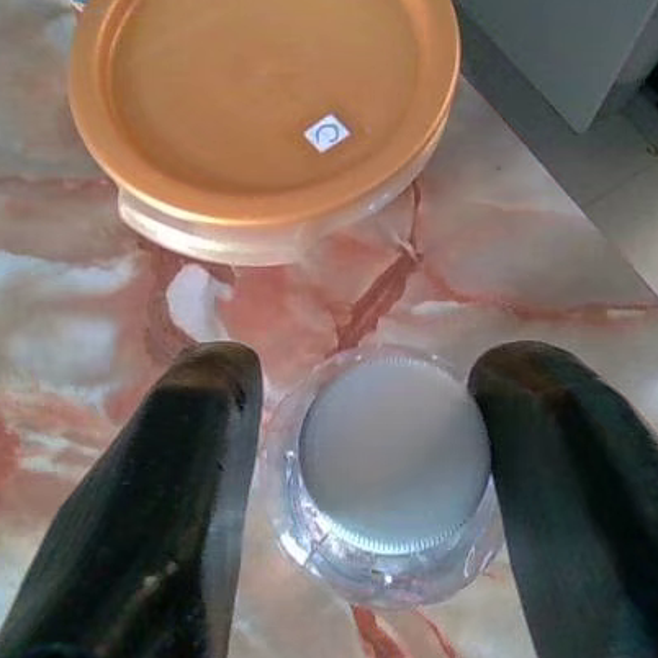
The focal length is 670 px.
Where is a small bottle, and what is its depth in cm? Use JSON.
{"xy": [375, 454], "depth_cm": 9.4}
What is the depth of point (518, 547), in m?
0.09
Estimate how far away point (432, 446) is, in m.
0.09
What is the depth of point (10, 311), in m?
0.25
